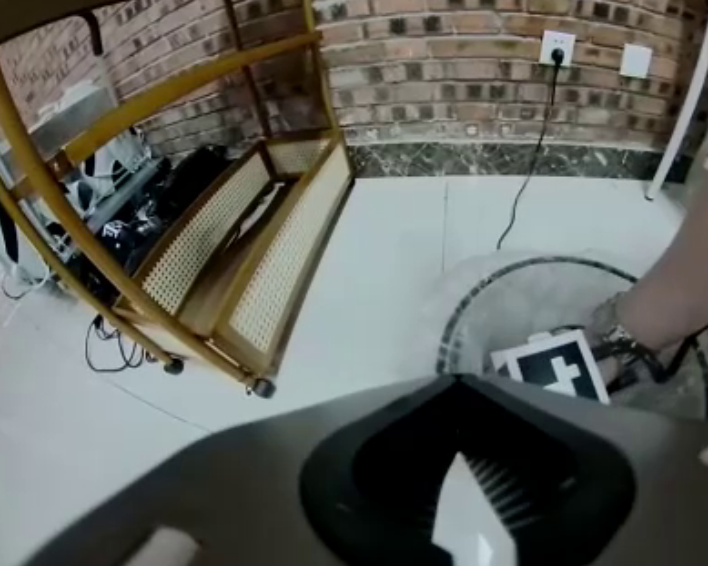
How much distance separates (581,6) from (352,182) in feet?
2.702

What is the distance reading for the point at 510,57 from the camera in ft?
1.519

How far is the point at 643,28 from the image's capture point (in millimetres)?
240

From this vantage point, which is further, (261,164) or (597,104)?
(261,164)

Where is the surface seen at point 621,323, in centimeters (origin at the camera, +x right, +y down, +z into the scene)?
(19.2, 3.9, 14.1)

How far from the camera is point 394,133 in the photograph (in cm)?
74.2

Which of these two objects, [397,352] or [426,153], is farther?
[426,153]

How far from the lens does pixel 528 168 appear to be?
0.668 meters

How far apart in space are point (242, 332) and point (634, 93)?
1.080 meters

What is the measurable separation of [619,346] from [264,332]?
49.0cm

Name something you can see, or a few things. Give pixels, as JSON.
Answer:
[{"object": "shelf", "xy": [252, 235]}]

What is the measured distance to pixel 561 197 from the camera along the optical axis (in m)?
0.595

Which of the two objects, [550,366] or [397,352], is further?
[397,352]

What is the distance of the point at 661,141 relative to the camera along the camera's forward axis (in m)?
0.421

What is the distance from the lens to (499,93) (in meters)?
0.546

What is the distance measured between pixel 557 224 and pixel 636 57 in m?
0.532

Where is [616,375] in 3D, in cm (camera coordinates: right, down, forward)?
(19.9, 8.6, 15.2)

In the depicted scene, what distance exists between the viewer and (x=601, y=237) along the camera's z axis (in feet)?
1.571
